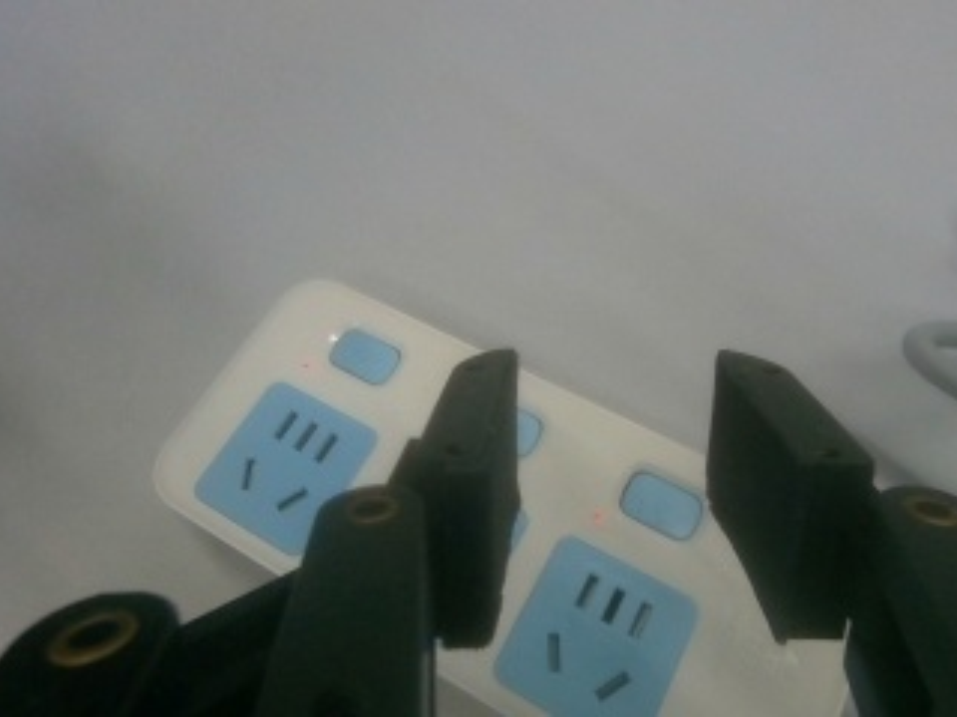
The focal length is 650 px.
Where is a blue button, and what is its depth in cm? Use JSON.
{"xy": [659, 500], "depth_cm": 15.0}
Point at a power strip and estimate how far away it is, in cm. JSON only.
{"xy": [632, 622], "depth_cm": 13.9}
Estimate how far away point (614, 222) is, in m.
0.219
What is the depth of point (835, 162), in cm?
22.6
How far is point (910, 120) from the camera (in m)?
0.232
